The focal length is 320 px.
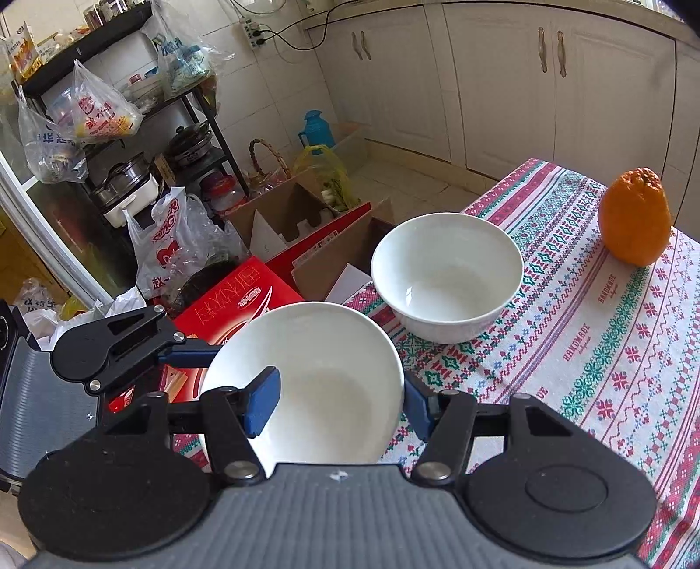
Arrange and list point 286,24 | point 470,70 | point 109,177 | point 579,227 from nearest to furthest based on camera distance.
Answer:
point 579,227 → point 470,70 → point 109,177 → point 286,24

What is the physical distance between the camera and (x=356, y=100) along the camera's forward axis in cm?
140.8

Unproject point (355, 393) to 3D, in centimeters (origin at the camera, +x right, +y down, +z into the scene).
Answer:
(0.8, 4.7, 15.9)

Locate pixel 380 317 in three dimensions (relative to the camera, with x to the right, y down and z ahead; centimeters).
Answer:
(3.5, 1.4, 27.0)

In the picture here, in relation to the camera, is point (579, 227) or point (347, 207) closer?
point (579, 227)

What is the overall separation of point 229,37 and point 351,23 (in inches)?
22.08

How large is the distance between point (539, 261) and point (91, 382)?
35.6cm

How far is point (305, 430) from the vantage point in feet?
0.521

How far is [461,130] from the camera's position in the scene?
1.063 meters

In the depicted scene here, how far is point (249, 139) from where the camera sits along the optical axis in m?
1.433

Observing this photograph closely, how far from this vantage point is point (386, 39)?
0.978 meters

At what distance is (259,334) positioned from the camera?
0.576 ft

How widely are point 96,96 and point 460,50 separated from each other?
119.7 centimetres

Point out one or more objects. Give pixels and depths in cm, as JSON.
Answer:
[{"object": "red box", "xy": [236, 301], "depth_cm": 55.7}]

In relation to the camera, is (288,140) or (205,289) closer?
(205,289)

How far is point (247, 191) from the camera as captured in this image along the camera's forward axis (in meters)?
1.249

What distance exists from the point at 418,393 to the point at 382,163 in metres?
1.640

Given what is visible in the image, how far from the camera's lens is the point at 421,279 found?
0.265 meters
